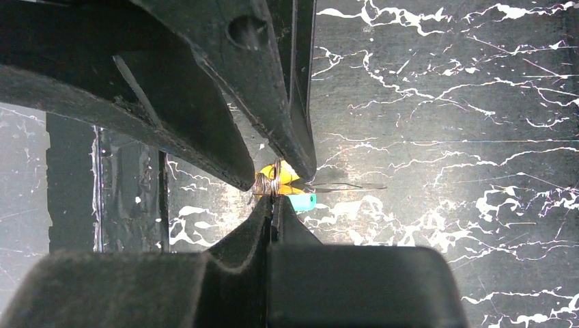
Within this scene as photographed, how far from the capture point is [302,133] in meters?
0.111

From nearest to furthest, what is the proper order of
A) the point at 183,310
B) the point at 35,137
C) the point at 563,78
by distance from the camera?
the point at 183,310
the point at 563,78
the point at 35,137

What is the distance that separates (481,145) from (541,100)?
0.237 feet

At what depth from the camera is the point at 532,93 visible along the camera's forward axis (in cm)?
28.6

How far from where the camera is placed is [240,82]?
0.076 meters

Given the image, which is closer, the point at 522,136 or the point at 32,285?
the point at 32,285

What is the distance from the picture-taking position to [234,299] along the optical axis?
5.0cm

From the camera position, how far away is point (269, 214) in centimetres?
11.4

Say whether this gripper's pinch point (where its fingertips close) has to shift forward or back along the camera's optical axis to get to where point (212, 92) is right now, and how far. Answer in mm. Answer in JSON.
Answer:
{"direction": "back", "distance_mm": 27}

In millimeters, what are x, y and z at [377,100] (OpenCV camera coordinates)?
(87, -65, 292)

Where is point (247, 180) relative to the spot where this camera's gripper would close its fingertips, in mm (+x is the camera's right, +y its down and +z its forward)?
(-11, -12, -15)

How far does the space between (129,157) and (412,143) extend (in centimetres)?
28.7

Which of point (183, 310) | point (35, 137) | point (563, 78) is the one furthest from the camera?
point (35, 137)

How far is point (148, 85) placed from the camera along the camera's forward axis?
0.299 feet

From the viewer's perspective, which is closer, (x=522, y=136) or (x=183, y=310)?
(x=183, y=310)

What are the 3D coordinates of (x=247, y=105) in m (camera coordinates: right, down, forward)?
(-0.012, -0.017, 0.084)

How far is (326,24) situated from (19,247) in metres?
0.392

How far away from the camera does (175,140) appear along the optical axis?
0.323 feet

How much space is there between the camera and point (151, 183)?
0.304 m

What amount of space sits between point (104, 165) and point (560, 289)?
1.551 ft

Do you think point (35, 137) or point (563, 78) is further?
point (35, 137)

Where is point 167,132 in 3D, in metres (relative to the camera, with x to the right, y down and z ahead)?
(-0.039, -0.011, 0.094)

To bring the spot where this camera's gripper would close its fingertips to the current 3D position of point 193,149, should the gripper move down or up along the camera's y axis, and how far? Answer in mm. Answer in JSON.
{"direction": "up", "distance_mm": 24}

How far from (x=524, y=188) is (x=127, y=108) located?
346mm

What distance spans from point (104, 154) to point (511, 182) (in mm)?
411

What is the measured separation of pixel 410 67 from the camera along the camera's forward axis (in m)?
0.290

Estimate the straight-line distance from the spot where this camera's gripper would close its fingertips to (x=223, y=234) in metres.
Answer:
0.169
